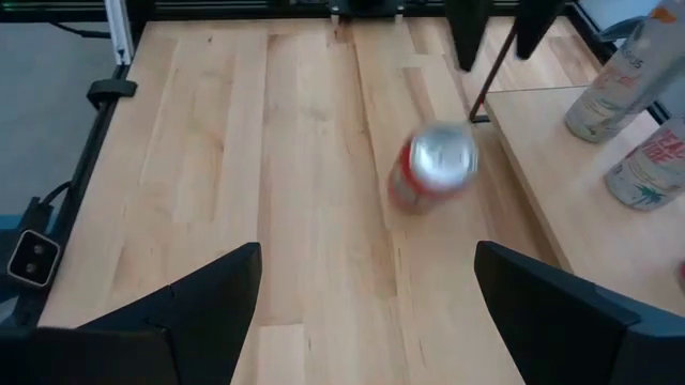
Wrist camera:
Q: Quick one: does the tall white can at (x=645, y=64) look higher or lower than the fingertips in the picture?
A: higher
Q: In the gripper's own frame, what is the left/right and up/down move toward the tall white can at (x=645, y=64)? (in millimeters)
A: 268 to the right / 57 up
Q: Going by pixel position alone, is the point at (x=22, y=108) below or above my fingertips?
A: above
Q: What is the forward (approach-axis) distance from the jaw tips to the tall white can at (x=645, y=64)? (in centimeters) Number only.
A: 24.2
